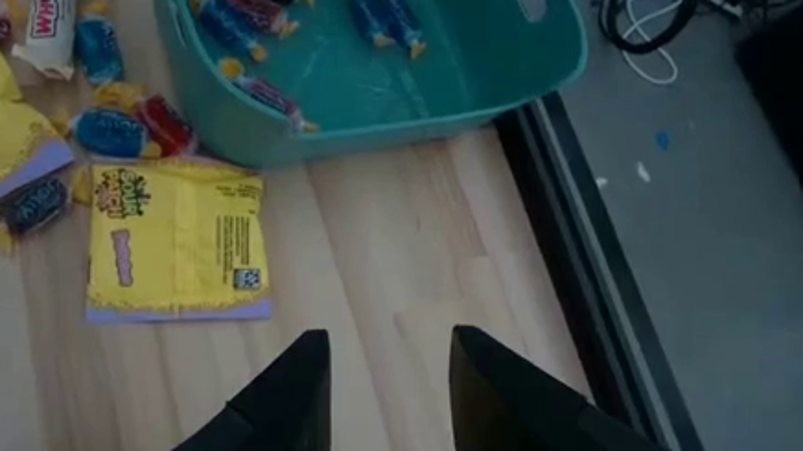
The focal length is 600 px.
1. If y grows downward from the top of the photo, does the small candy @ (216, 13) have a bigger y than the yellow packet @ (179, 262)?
no
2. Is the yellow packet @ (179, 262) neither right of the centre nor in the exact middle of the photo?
yes
